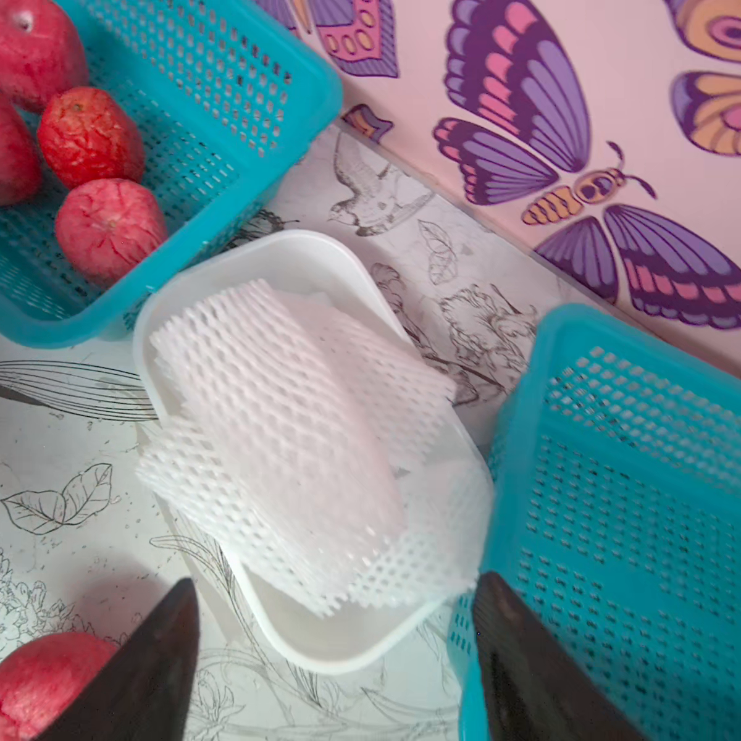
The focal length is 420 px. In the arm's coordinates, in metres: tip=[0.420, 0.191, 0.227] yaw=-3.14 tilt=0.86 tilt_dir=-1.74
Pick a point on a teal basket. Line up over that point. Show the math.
Teal basket: at (716, 544)
Going straight down, the gripper lands at: (292, 570)
Gap right in the picture ≈ 0.375 m
Gap up in the picture ≈ 0.013 m
Picture right, in the arm's axes = (cos(yaw), sin(yaw)) = (cos(-3.14), sin(-3.14)) = (-1.000, -0.002)
Picture up, in the arm's axes = (-sin(yaw), cos(yaw)) = (0.002, -1.000)
Move = gap right × picture right + gap up × picture up = 0.375 × (-1.000, -0.002) + 0.013 × (0.002, -1.000) = (-0.375, -0.014) m
Goal = tip + move = (0.420, 0.191) + (-0.375, -0.014) = (0.045, 0.177) m
Distance to move = √((-0.375)² + (-0.014)²) = 0.375 m
Lined up before the move (within 0.02 m)? 0.375 ≥ 0.02, so no
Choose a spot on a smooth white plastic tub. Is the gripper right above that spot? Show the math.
Smooth white plastic tub: at (301, 260)
Going straight down, the gripper lands at: (292, 570)
Gap right in the picture ≈ 0.001 m
Gap up in the picture ≈ 0.194 m
Picture right, in the arm's axes = (cos(yaw), sin(yaw)) = (cos(-3.14), sin(-3.14)) = (-1.000, -0.002)
Picture up, in the arm's axes = (-sin(yaw), cos(yaw)) = (0.002, -1.000)
Move = gap right × picture right + gap up × picture up = 0.001 × (-1.000, -0.002) + 0.194 × (0.002, -1.000) = (-0.001, -0.194) m
Goal = tip + move = (0.420, 0.191) + (-0.001, -0.194) = (0.419, -0.003) m
Distance to move = √((-0.001)² + (-0.194)²) = 0.194 m
Lined up (within 0.02 m)? 0.194 ≥ 0.02, so no
